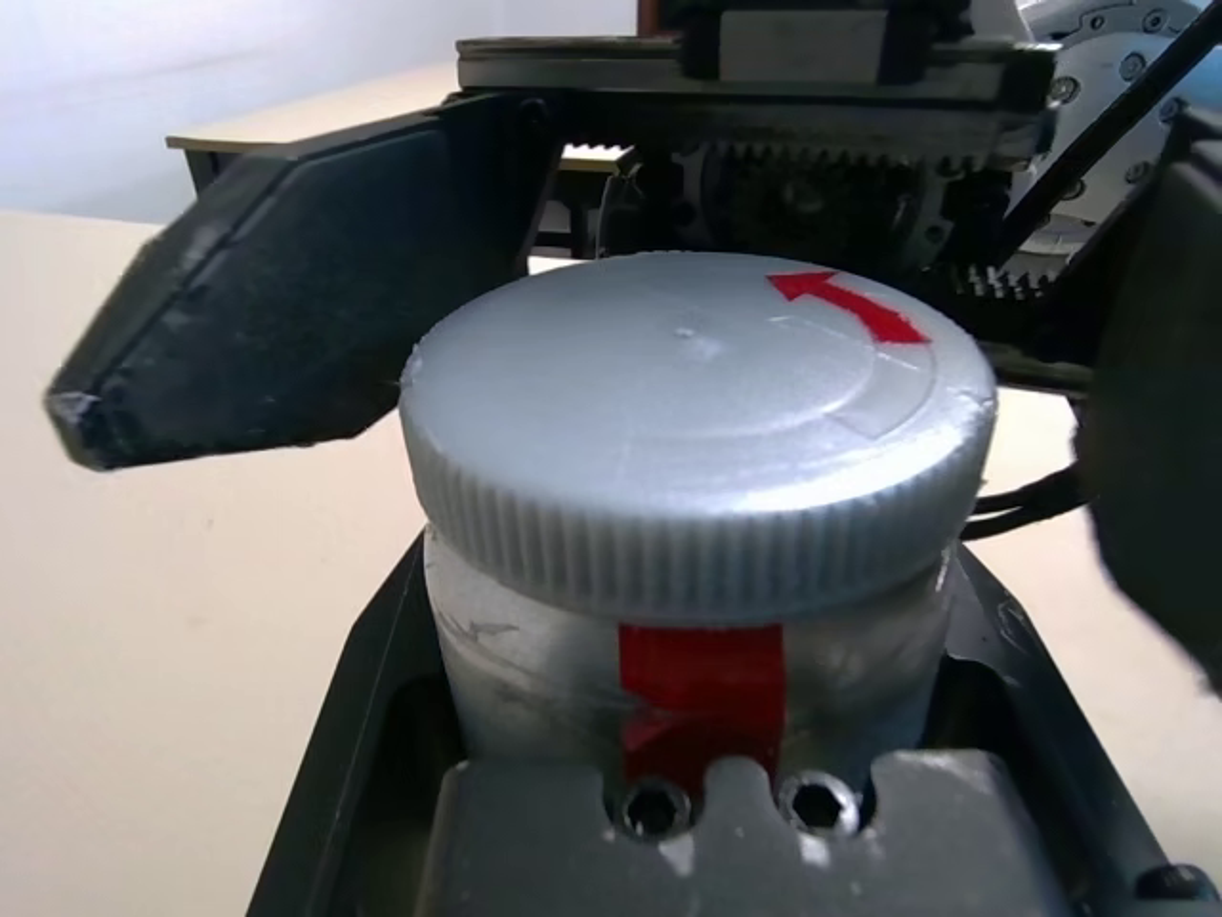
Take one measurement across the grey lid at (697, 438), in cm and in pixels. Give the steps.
Real span ≈ 6.0 cm
Edges: (406, 428), (986, 449)
Span in pixels = √((986 − 406)² + (449 − 428)²) = 580 px
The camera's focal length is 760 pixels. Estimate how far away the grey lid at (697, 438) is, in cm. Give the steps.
Distance = focal length × real span / span in pixels = 760 × 6.0 / 580 = 7.9 cm
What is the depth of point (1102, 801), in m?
0.07
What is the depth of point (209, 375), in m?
0.08
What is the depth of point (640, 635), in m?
0.07
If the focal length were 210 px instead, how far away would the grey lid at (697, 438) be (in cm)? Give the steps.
Distance = focal length × real span / span in pixels = 210 × 6.0 / 580 = 2.2 cm
